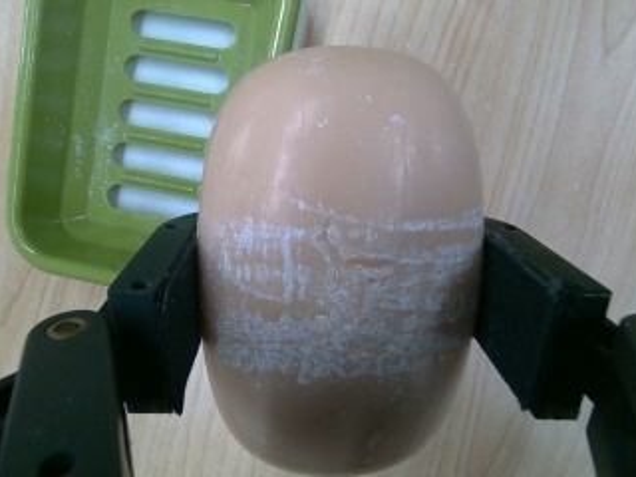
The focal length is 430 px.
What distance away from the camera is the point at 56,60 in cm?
14.8

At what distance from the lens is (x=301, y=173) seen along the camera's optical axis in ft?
0.212

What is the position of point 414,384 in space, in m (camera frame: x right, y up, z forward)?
(0.016, -0.025, 0.074)

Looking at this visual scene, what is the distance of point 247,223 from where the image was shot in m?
0.067

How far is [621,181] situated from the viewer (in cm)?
17.4

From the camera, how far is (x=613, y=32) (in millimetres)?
166

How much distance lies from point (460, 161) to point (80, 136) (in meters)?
0.148

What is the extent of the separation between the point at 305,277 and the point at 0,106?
0.186 meters

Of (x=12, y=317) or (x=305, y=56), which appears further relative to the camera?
(x=12, y=317)

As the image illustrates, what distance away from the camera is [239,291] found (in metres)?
0.069

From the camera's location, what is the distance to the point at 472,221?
0.075 meters

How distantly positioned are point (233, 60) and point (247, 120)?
0.364 ft

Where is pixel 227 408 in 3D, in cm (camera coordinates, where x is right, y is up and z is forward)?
(-1.7, -3.1, 7.8)

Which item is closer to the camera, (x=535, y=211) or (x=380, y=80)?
(x=380, y=80)

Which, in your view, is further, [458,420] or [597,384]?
[458,420]

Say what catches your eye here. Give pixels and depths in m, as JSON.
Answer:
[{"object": "pinkish oval soap bar", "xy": [342, 247], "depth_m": 0.066}, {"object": "green slotted soap dish", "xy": [68, 150], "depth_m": 0.160}]

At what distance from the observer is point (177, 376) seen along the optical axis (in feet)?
0.229

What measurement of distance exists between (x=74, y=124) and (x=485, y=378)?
0.195 metres
